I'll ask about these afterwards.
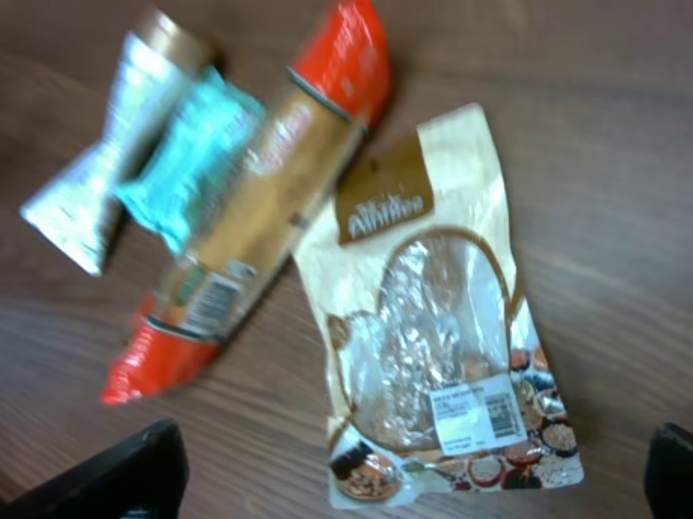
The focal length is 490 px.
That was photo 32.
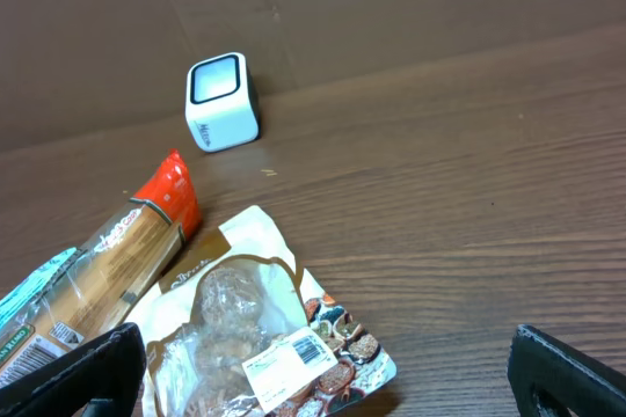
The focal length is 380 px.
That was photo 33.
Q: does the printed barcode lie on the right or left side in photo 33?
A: left
